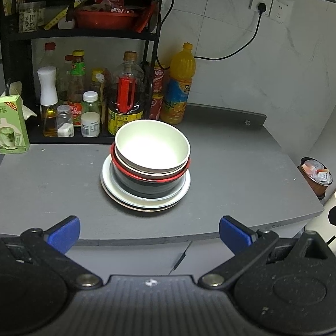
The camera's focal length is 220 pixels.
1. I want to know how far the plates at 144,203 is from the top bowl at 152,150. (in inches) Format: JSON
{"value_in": 4.9}
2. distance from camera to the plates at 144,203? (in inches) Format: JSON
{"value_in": 16.9}
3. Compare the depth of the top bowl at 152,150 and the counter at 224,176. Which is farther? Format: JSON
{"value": "counter"}
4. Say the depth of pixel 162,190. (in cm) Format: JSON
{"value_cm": 42.8}
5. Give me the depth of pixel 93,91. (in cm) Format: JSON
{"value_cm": 52.8}
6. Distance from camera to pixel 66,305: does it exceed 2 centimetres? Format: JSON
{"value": true}
